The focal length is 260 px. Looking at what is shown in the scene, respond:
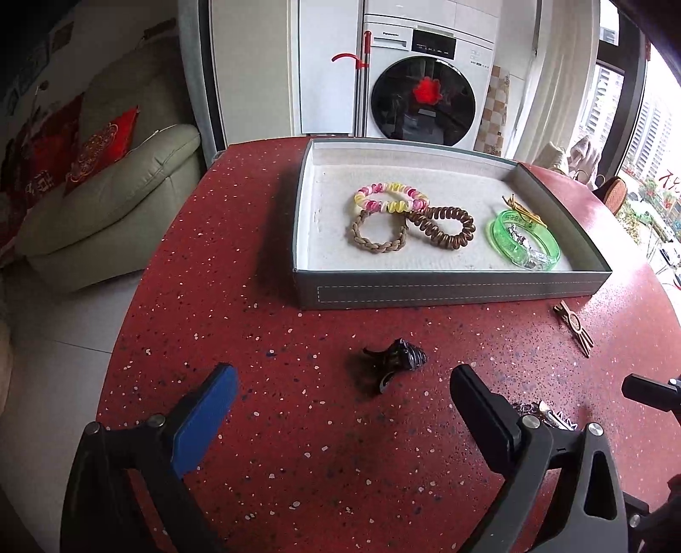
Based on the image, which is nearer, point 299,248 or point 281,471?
point 281,471

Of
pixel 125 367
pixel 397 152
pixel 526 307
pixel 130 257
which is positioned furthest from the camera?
pixel 130 257

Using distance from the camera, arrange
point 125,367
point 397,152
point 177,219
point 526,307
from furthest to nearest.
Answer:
point 397,152
point 177,219
point 526,307
point 125,367

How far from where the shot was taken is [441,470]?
106 millimetres

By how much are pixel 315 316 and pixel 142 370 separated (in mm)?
129

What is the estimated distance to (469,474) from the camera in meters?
0.10

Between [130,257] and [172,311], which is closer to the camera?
[172,311]

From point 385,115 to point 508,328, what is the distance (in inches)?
45.29

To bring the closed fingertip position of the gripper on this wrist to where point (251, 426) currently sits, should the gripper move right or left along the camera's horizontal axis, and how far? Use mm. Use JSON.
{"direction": "left", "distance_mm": 49}

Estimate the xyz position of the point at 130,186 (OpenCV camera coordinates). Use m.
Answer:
(-0.604, -0.296, 0.516)

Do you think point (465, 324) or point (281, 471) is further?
point (465, 324)

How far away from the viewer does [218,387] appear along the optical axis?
9.1cm

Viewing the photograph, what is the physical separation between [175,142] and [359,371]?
0.88m

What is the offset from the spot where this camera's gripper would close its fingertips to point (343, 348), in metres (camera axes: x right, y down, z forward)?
(0.000, -0.001, 0.021)

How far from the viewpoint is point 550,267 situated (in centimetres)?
18.2

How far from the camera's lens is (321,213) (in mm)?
226

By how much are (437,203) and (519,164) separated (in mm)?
183

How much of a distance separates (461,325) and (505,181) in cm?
27.1

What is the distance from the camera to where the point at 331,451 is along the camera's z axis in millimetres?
114

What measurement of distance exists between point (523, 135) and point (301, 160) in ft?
4.10

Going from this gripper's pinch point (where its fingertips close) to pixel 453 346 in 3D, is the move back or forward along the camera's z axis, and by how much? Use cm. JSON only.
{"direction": "forward", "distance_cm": 2.1}

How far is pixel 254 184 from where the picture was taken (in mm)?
270

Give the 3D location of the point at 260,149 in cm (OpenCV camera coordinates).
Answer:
(-12.5, -21.2, 33.8)

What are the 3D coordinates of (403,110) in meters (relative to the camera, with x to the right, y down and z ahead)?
(0.265, -0.804, 0.948)

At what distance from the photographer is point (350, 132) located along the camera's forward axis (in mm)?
1076

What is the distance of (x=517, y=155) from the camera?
0.97 metres

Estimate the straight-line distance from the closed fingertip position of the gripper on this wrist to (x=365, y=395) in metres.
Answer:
0.03
